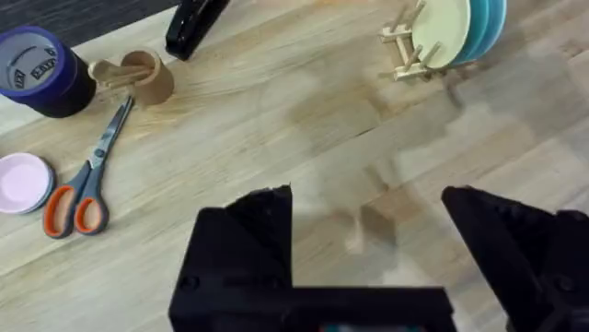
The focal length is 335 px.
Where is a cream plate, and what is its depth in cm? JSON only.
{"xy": [440, 32], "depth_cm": 44.8}
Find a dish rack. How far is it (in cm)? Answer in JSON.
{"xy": [405, 51], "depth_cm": 51.3}
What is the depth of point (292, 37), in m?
0.52
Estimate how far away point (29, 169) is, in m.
0.44
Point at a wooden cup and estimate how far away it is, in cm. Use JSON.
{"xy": [145, 82], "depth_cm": 43.0}
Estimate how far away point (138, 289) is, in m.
0.42
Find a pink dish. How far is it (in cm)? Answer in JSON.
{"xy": [23, 180], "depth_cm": 44.1}
